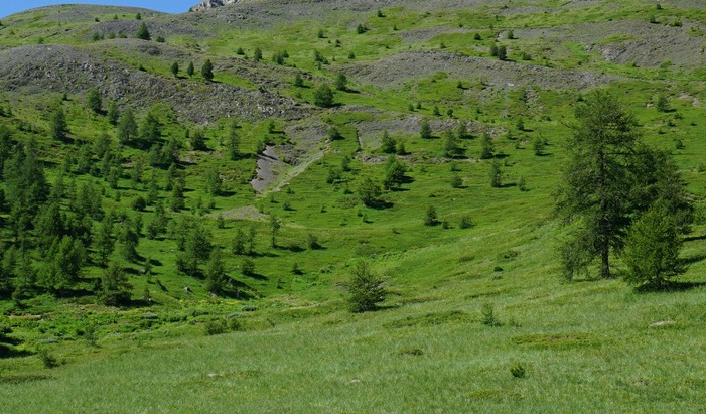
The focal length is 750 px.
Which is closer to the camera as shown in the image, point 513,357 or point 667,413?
point 667,413

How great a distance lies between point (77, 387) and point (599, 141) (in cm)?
4703

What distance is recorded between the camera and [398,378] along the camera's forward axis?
39864 mm

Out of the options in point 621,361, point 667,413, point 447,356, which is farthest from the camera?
point 447,356

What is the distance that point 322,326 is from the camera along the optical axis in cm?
7067

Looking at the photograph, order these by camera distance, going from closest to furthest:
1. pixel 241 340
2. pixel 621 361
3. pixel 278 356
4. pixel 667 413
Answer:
pixel 667 413 < pixel 621 361 < pixel 278 356 < pixel 241 340

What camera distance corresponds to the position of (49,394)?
4872cm

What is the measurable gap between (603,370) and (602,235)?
1384 inches

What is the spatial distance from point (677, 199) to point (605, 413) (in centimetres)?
5524

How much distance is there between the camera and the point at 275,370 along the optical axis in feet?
158

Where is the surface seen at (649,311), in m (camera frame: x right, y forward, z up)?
(18.23, 47.78, -6.31)

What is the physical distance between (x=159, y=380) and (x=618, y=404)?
99.6 feet

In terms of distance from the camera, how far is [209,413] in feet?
120

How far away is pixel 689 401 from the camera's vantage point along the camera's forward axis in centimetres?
2888

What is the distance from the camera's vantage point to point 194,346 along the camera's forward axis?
68.2 meters

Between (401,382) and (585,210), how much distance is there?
120 feet

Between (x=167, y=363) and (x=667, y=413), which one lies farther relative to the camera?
(x=167, y=363)

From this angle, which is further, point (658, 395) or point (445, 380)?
point (445, 380)

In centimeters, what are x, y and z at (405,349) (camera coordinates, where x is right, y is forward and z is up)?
(324, 4828, -870)

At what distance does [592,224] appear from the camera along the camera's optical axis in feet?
225

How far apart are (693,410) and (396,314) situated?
138 ft

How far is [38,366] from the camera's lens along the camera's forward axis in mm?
69373

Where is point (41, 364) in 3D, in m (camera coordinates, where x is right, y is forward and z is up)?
(-28.49, 70.51, -14.17)
